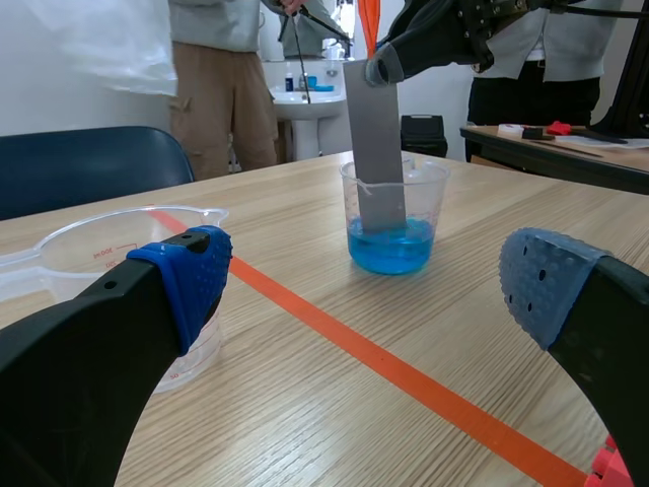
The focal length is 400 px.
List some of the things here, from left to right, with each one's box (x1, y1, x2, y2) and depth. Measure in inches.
1. dark blue chair: [0, 127, 194, 220], 24.3 in
2. clear plastic measuring jug: [0, 206, 228, 392], 8.8 in
3. orange tape strip: [154, 211, 586, 487], 7.4 in
4. white sink: [271, 89, 346, 121], 86.5 in
5. beaker with blue liquid: [341, 158, 450, 275], 12.7 in
6. black case: [401, 116, 448, 157], 85.5 in
7. white tape roll: [498, 124, 523, 136], 36.0 in
8. red object: [547, 121, 572, 135], 35.7 in

